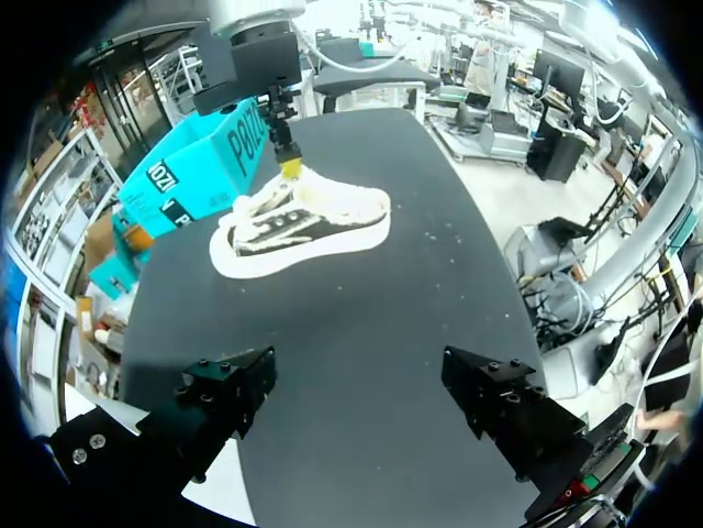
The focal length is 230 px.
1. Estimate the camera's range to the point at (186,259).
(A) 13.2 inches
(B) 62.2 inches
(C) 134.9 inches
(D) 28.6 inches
A
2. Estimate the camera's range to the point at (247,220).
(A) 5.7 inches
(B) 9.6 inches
B
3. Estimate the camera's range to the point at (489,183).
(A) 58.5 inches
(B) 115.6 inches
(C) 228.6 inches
A
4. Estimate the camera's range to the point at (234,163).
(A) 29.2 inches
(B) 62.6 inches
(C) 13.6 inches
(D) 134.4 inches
C
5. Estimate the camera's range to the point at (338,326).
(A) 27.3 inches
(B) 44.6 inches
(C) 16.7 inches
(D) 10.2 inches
D
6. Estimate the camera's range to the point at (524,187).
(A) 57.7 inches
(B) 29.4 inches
A
